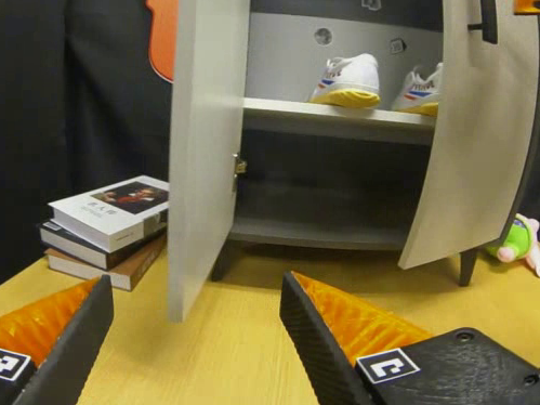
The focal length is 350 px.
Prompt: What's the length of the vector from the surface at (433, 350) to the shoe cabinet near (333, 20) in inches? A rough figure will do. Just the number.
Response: 30

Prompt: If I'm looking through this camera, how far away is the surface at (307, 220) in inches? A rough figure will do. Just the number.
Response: 24

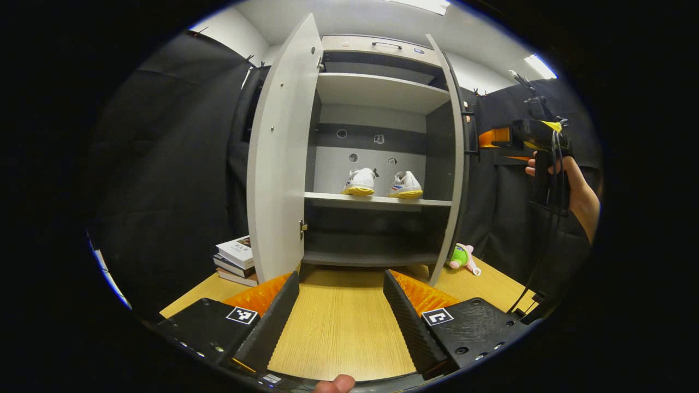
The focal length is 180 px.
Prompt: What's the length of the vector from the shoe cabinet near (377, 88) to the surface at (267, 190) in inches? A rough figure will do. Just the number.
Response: 22

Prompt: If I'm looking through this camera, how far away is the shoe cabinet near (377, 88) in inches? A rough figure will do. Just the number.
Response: 20

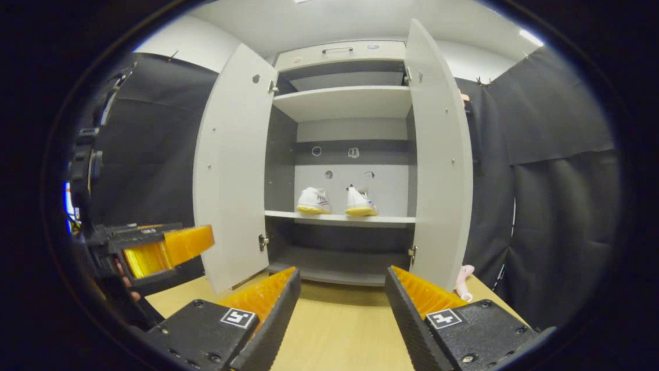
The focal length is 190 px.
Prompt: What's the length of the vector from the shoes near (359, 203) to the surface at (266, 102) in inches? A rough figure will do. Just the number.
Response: 19

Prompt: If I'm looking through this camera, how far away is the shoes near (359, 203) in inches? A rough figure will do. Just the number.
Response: 18

